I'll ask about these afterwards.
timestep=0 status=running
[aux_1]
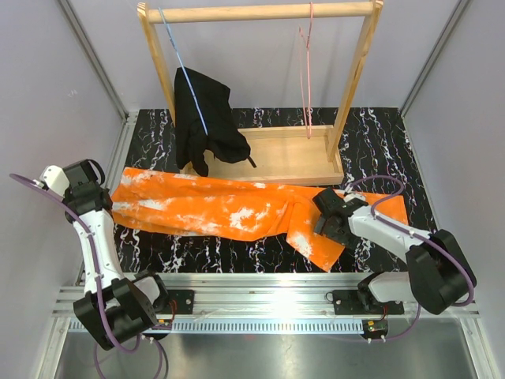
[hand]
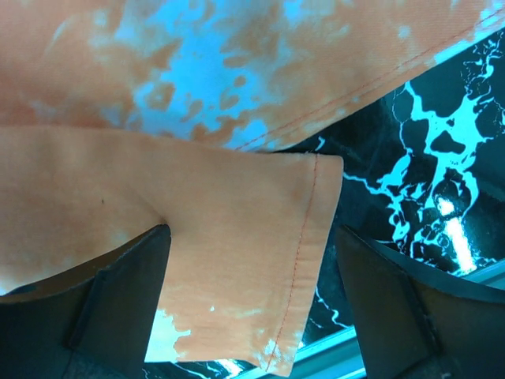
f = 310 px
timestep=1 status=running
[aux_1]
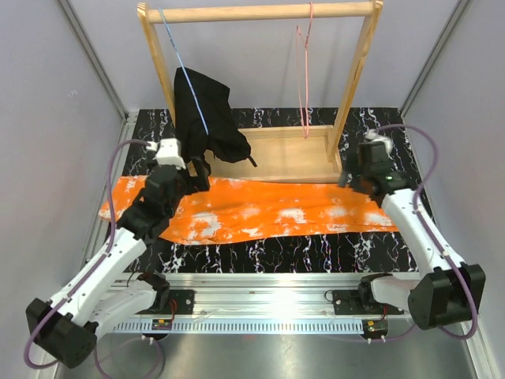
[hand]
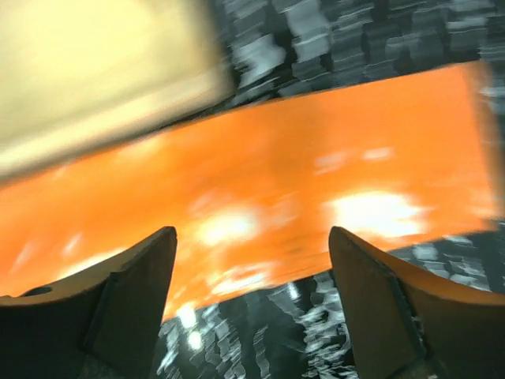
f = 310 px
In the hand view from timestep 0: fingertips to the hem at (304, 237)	0.03 meters
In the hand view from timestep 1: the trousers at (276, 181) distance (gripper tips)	0.15 meters
